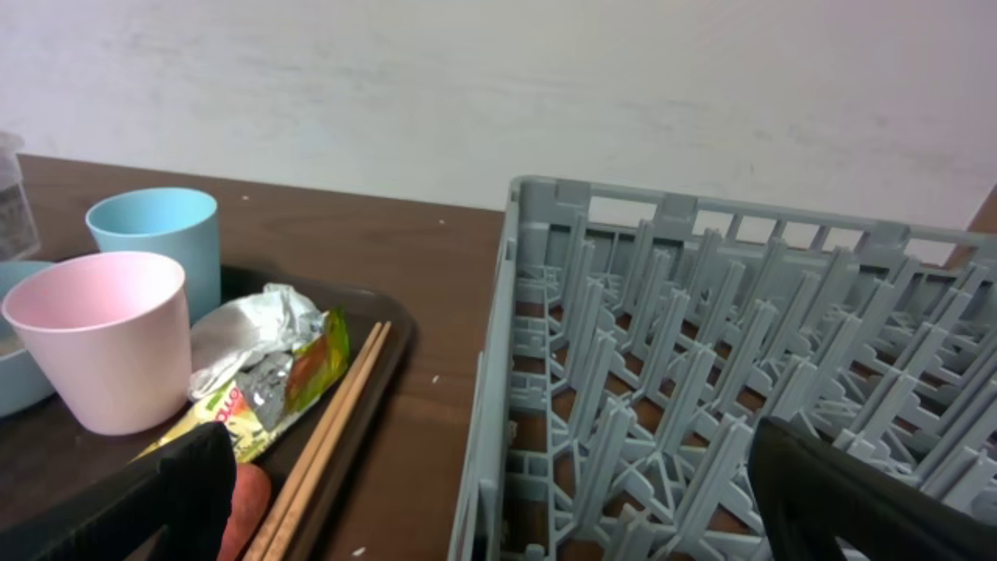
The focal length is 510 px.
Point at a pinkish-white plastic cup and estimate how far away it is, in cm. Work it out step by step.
Position in the image: (95, 303)
Edges: (89, 255), (106, 434)
Apparent size = √((106 - 89)² + (434 - 255)²) = 180 px
Real size ≈ 10.0 cm
Depth = focal length · real size / apparent size = 510 · 10.0 / 180 = 28.3 cm
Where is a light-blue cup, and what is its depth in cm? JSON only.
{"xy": [158, 220], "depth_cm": 35.9}
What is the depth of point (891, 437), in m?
0.319
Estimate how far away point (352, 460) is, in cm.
28.7
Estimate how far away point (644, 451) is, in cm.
29.3
